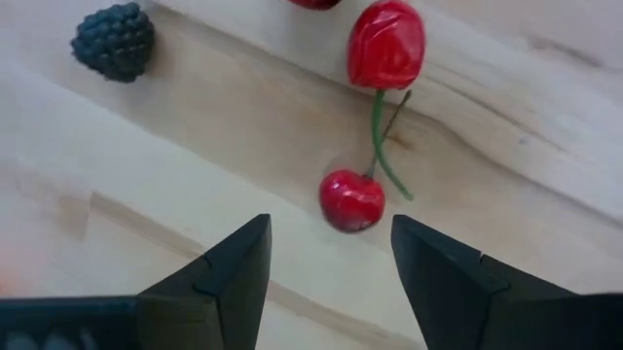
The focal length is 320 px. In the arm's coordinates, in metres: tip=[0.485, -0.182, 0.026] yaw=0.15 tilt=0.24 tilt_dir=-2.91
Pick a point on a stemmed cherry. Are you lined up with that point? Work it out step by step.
Stemmed cherry: pixel (352, 198)
Spot straight below the gripper: (343, 220)
Gap right in the image ≈ 0.003 m
Gap up in the image ≈ 0.009 m
Image right, in the arm's axes = (cos(yaw), sin(yaw)) = (cos(0.15), sin(0.15)) = (0.989, 0.149)
Image up, in the arm's axes = (-sin(yaw), cos(yaw)) = (-0.149, 0.989)
Move = gap right * image right + gap up * image up = 0.003 * (0.989, 0.149) + 0.009 * (-0.149, 0.989) = (0.002, 0.009) m
Target = tip + move = (0.485, -0.182) + (0.002, 0.009) = (0.487, -0.173) m
Distance to move = sqrt(0.002^2 + 0.009^2) = 0.009 m
Lined up (within 0.02 m)? 0.009 < 0.02, so yes
